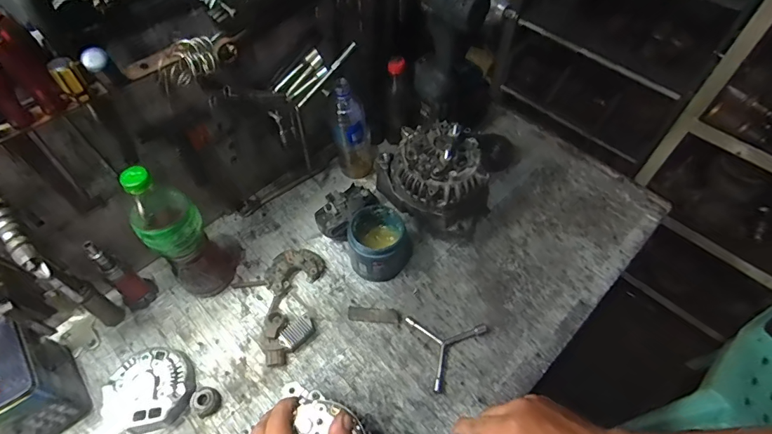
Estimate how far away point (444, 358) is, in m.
0.656
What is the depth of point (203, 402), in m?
0.599
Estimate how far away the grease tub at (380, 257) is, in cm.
70.8
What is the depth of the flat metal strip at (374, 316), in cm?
68.7
